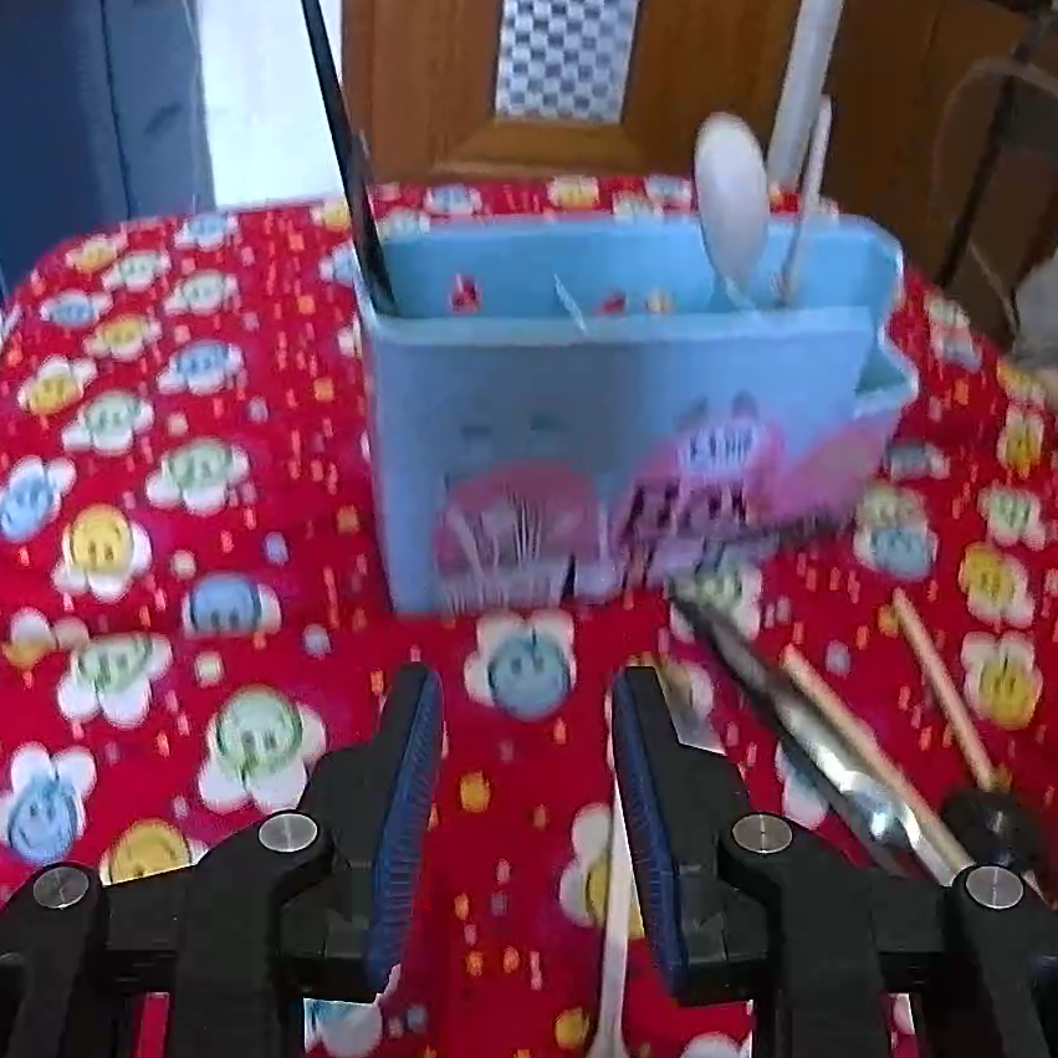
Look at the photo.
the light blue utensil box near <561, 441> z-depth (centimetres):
21
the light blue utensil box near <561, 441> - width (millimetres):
122
